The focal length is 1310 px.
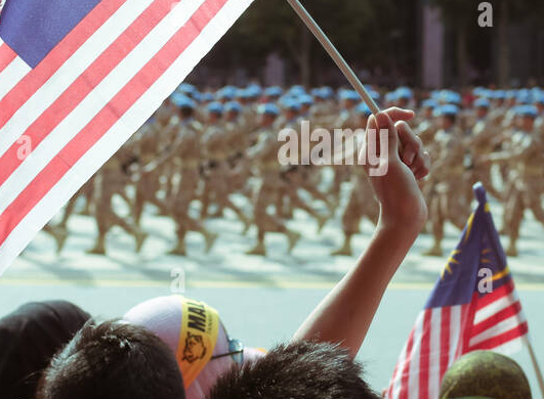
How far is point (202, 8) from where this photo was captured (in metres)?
3.62

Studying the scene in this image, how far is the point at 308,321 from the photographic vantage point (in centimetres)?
283

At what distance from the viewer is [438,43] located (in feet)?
156

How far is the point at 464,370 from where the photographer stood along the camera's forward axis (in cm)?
346

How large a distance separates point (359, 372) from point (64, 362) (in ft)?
2.00

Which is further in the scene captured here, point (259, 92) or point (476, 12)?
point (476, 12)

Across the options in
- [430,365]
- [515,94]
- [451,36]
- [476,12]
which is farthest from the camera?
[451,36]

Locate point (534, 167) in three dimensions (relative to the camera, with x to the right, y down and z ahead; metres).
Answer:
(3.27, -0.40, 16.26)

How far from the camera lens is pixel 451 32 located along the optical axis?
45.8 metres

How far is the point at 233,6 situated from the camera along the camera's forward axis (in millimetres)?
3617

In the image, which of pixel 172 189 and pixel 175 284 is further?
pixel 172 189

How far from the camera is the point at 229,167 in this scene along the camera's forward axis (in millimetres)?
18828

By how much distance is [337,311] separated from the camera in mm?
2823

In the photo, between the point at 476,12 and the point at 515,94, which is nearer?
the point at 515,94

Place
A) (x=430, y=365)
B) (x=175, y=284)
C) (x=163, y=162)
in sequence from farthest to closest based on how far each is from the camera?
(x=163, y=162) → (x=175, y=284) → (x=430, y=365)

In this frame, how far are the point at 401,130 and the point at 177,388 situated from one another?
822 millimetres

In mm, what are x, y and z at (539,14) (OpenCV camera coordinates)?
(7992, -5529, 38970)

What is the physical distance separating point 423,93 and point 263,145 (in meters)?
21.4

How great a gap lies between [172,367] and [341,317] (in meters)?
0.50

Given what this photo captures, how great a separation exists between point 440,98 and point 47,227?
595 cm

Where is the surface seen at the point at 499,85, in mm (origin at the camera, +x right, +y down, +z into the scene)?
(6832, -3432, 39217)

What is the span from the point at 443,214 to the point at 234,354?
1298 centimetres

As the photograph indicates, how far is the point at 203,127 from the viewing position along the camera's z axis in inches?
693
